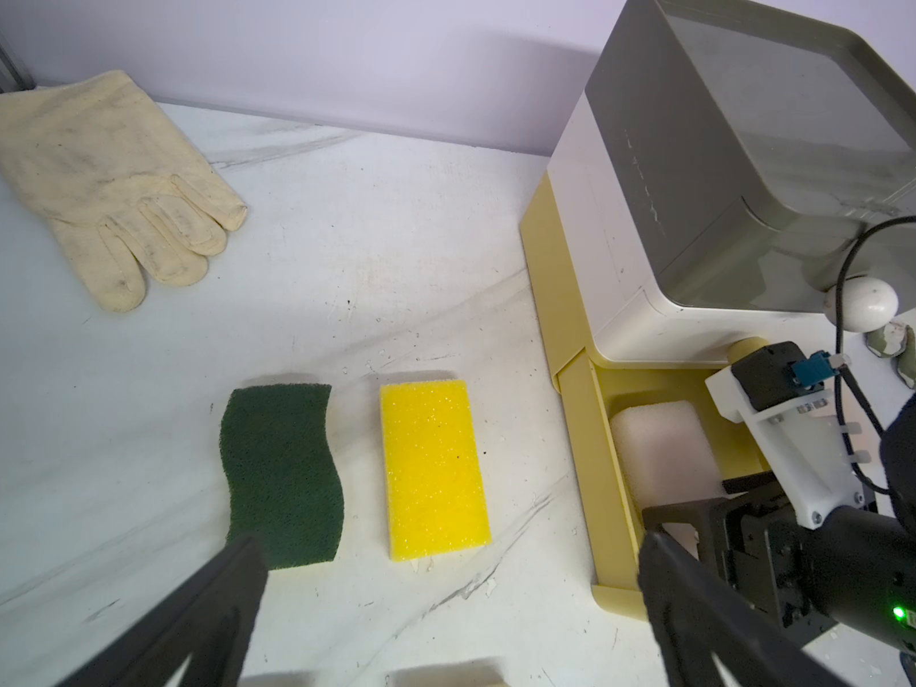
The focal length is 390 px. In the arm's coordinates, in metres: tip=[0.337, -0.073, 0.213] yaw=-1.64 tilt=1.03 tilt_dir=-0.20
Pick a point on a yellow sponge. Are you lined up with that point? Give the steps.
Yellow sponge: pixel (433, 468)
Where the gripper would land if lowered vertically: (393, 577)
Offset right in the image ≈ 0.022 m
Offset up in the image ≈ 0.064 m
Image right, in the arm's axes = (cos(yaw), sin(yaw)) = (cos(-1.64), sin(-1.64)) = (-0.069, -0.998)
Image up, in the arm's axes = (-sin(yaw), cos(yaw)) = (0.998, -0.069)
Move = offset right · image right + offset up · image up = 0.022 · (-0.069, -0.998) + 0.064 · (0.998, -0.069) = (0.062, -0.026) m
Target = tip + move = (0.337, -0.073) + (0.062, -0.026) = (0.399, -0.099) m
Distance to move = √(0.062² + (-0.026)²) = 0.067 m
Lined up (within 0.02 m)? 0.067 ≥ 0.02, so no
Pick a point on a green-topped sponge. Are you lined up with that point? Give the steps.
Green-topped sponge: pixel (276, 456)
Where the gripper would land if lowered vertically: (393, 577)
Offset right in the image ≈ -0.084 m
Offset up in the image ≈ 0.064 m
Image right, in the arm's axes = (cos(yaw), sin(yaw)) = (cos(-1.64), sin(-1.64)) = (-0.069, -0.998)
Image up, in the arm's axes = (-sin(yaw), cos(yaw)) = (0.998, -0.069)
Move = offset right · image right + offset up · image up = -0.084 · (-0.069, -0.998) + 0.064 · (0.998, -0.069) = (0.070, 0.079) m
Target = tip + move = (0.337, -0.073) + (0.070, 0.079) = (0.407, 0.006) m
Distance to move = √(0.070² + 0.079²) = 0.106 m
Lined up (within 0.02 m)? 0.106 ≥ 0.02, so no
